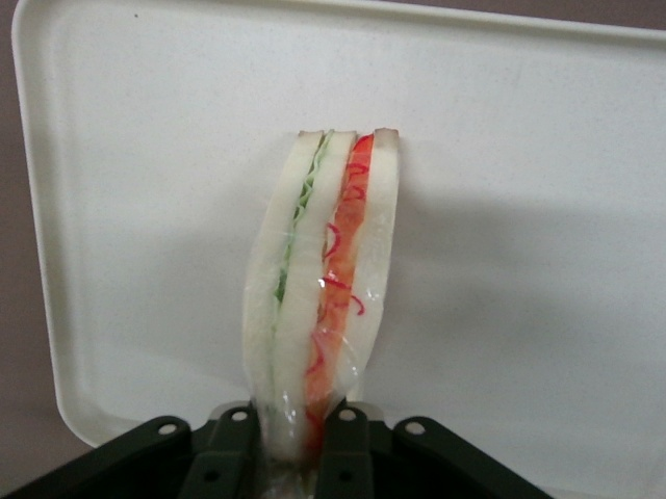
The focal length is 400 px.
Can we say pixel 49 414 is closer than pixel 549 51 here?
No

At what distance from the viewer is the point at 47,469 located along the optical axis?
285mm

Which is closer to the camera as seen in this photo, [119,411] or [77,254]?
[77,254]

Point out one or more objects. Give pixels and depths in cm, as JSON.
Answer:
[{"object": "sandwich", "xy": [321, 281], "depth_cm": 14.6}, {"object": "tray", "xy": [520, 156], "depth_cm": 19.1}]

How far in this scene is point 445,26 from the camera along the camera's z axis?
0.18m

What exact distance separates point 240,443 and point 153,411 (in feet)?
0.62

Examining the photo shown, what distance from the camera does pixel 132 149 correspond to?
208 millimetres

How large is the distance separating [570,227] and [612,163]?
0.03m

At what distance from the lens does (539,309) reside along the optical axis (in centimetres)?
21.3

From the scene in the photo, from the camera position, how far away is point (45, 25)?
7.61 inches

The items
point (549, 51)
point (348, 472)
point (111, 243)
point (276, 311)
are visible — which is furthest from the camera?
point (111, 243)

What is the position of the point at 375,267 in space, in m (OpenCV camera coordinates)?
(0.015, 0.005, 0.152)

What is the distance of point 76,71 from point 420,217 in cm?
18.7

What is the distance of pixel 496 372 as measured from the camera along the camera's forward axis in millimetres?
226

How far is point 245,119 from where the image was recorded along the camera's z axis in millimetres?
199

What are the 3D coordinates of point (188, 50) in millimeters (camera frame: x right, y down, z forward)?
(-70, -98, 191)

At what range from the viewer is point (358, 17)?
0.592ft
